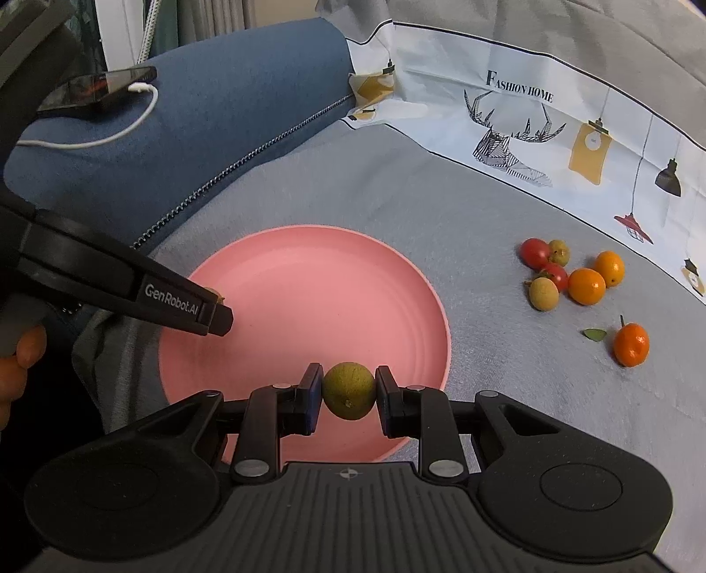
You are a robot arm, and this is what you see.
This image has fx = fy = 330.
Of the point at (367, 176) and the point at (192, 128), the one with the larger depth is the point at (367, 176).
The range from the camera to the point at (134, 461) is 5.1 cm.
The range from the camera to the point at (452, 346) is 23.9 cm.
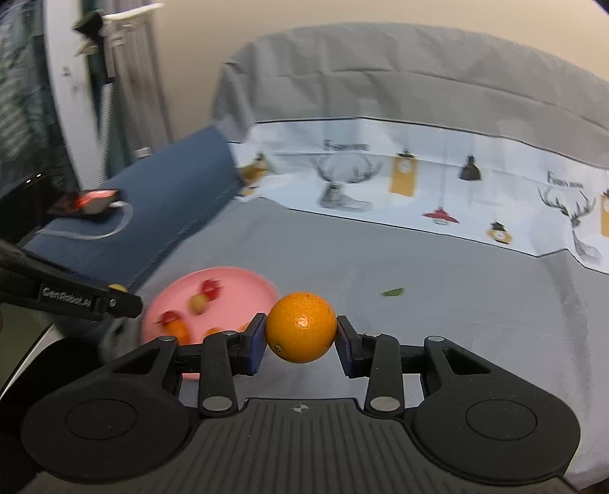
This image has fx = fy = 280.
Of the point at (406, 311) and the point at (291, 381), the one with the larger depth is the point at (406, 311).
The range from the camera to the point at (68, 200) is 37.3 cm.
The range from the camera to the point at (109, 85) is 58.8 cm.
